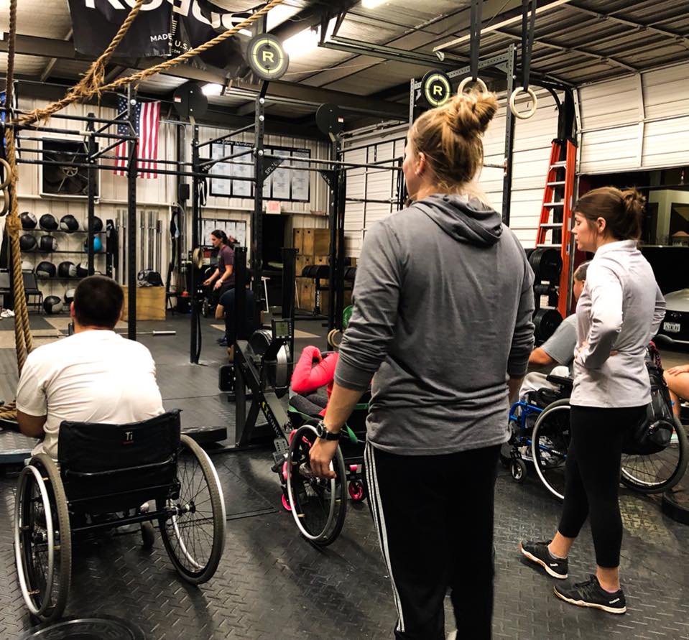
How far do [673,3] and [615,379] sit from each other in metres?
5.84

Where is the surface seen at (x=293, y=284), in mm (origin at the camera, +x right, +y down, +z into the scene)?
(-332, -229, 4227)

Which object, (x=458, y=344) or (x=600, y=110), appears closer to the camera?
(x=458, y=344)

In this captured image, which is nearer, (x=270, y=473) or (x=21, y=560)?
(x=21, y=560)

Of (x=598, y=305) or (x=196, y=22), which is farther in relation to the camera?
(x=196, y=22)

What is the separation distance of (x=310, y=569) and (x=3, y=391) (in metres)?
3.47

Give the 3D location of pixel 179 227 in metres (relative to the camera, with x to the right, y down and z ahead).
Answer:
(-2.43, -1.37, 9.60)

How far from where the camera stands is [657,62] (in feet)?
25.7

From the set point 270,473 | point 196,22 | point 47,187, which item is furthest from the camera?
point 47,187

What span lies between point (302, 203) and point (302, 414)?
10816mm

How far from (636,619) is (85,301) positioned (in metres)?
2.13

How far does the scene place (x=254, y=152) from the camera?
526cm

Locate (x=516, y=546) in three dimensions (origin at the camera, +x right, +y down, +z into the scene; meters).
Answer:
(0.72, 0.94, 2.71)

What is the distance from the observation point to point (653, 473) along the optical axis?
3584 mm

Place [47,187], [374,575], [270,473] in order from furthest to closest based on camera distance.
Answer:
1. [47,187]
2. [270,473]
3. [374,575]

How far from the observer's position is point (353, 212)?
13266 millimetres

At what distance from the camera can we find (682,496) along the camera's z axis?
320 cm

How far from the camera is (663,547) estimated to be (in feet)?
9.03

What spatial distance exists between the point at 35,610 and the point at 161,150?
11.0 meters

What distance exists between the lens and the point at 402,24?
7805mm

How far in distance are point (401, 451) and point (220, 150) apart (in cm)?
1204

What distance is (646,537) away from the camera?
2.85 metres

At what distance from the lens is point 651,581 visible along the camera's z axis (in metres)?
2.46
